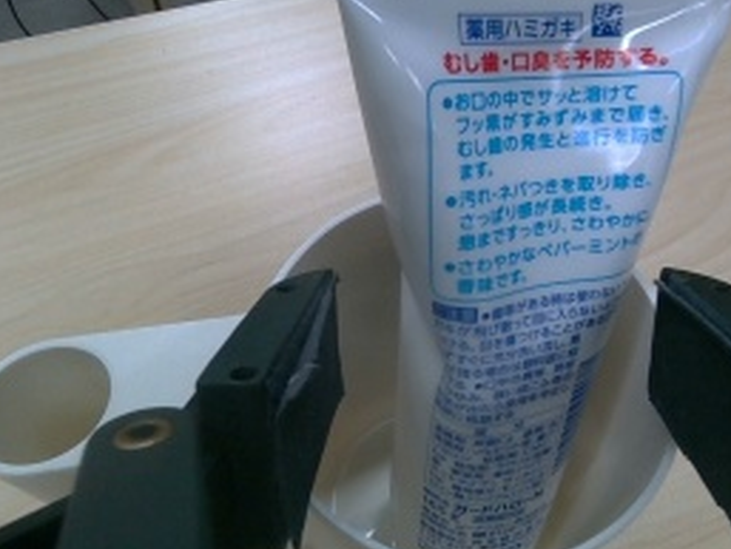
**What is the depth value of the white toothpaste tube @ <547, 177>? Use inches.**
It's roughly 3.5 inches from the lens.

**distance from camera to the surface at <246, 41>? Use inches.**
Roughly 12.7 inches.

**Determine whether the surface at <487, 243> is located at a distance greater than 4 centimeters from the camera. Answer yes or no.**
yes

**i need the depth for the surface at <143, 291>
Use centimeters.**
Roughly 23.2 centimeters from the viewpoint.

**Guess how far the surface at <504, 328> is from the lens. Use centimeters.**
9.7 centimeters or so.

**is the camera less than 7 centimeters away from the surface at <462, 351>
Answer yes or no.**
no

